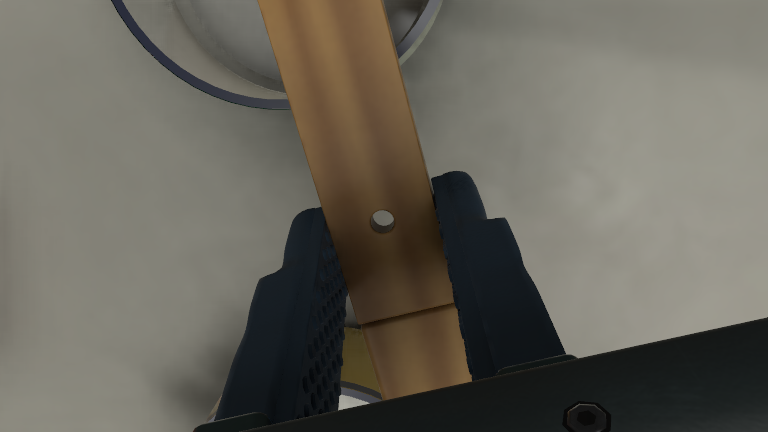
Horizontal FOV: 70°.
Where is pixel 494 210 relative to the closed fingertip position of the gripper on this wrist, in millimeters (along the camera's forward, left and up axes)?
(87, -47, 4)

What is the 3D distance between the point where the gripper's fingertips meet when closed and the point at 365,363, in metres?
0.095

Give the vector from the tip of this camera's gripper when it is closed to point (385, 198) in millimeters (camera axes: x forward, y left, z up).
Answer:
(-15, 1, 6)

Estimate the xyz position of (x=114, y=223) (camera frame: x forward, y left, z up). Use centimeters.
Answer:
(25.4, 12.5, -0.3)

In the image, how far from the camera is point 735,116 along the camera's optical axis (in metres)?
0.224

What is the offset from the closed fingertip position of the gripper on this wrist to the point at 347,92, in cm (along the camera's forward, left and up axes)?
(-2.1, 1.0, 3.1)

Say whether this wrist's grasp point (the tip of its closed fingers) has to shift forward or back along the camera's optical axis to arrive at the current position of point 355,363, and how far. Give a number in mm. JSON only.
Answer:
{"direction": "forward", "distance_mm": 72}

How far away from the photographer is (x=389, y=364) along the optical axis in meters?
0.149

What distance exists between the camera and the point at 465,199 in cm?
12.9

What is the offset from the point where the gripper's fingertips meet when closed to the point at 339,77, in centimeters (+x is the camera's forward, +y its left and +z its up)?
(-2.2, 1.2, 3.5)

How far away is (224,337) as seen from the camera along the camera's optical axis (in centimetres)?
26.5

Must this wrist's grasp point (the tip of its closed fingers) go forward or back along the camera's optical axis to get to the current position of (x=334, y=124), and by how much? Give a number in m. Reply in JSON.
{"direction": "back", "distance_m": 0.019}

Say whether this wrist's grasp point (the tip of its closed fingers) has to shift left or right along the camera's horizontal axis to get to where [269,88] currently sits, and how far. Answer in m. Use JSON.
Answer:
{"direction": "left", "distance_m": 0.048}

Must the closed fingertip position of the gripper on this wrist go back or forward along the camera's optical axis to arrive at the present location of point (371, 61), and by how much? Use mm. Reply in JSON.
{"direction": "back", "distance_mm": 23}

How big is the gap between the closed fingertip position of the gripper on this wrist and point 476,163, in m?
0.094

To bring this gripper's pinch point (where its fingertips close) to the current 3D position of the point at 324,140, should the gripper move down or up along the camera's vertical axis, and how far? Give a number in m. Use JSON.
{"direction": "up", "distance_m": 0.020}

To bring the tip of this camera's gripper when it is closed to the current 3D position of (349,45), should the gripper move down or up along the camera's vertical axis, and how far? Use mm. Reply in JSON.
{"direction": "up", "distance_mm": 42}

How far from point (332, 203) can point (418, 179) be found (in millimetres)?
23

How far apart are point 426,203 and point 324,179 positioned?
0.026m

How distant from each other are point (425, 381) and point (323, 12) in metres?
0.099
